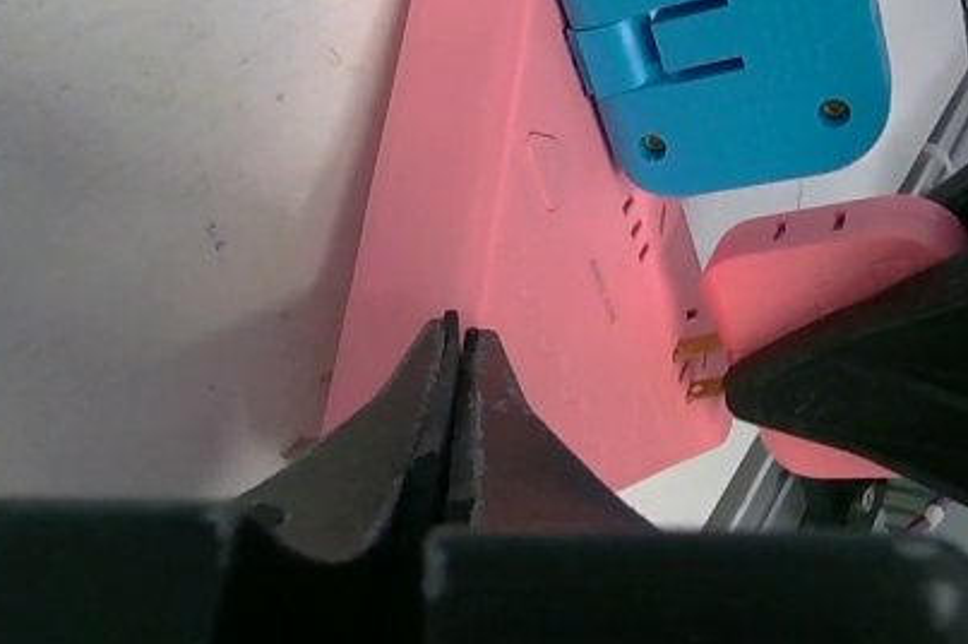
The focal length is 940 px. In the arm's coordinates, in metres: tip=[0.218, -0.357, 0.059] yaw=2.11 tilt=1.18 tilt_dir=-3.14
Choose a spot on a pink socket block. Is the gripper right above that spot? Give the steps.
Pink socket block: at (786, 270)
Where the gripper would land: (353, 336)
Offset right in the picture ≈ 0.077 m
Offset up in the picture ≈ 0.012 m
Picture right, in the arm's axes = (cos(yaw), sin(yaw)) = (cos(2.11), sin(2.11)) = (-0.513, 0.858)
Picture up, in the arm's axes = (-sin(yaw), cos(yaw)) = (-0.858, -0.513)
Move = offset right × picture right + offset up × picture up = 0.077 × (-0.513, 0.858) + 0.012 × (-0.858, -0.513) = (-0.050, 0.060) m
Goal = tip + move = (0.218, -0.357) + (-0.050, 0.060) = (0.168, -0.297) m
Length of the move = √((-0.050)² + 0.060²) = 0.078 m
Lined up (within 0.02 m)? 0.078 ≥ 0.02, so no
